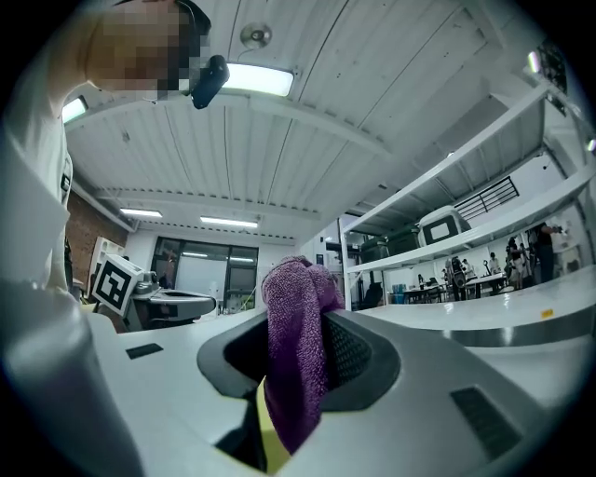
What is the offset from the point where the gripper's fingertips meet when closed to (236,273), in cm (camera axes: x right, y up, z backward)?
(-195.8, -105.1, -409.2)

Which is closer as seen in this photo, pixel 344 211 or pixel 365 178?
pixel 365 178

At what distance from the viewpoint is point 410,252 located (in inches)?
29.81

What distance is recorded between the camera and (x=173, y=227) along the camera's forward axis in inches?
145.68

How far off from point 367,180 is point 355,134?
0.796m

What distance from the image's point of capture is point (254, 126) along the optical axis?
4.313 ft

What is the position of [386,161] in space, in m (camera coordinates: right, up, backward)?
(1.148, 1.007, -1.535)

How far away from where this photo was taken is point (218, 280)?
392.6cm

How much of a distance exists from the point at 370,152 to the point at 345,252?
140.1cm

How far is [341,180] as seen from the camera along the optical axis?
2159mm

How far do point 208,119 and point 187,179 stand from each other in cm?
125.6

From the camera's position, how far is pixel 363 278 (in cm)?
569.8

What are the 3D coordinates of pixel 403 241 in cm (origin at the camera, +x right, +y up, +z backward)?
(81.7, -2.4, -94.4)

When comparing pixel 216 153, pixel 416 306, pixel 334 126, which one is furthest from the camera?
pixel 216 153

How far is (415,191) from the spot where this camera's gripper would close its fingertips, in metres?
1.135

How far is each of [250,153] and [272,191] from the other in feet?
2.811

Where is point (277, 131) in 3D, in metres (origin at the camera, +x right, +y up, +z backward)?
(-0.243, 1.238, -1.398)

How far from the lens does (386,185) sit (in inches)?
192.57

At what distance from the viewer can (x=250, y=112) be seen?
3.778 ft

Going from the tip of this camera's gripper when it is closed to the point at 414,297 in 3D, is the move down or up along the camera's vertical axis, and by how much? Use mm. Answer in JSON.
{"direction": "down", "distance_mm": 1480}

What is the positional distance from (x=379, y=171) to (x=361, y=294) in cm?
518.7

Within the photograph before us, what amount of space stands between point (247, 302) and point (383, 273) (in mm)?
3803

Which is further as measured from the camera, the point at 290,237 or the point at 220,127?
the point at 290,237

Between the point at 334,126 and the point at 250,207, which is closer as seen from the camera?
the point at 334,126

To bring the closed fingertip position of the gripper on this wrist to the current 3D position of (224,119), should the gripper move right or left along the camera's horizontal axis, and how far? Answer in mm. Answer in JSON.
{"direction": "left", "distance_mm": 808}

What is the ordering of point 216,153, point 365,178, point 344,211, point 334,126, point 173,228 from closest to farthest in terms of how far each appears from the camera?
point 334,126 < point 216,153 < point 365,178 < point 344,211 < point 173,228

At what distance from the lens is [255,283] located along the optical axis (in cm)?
427.5
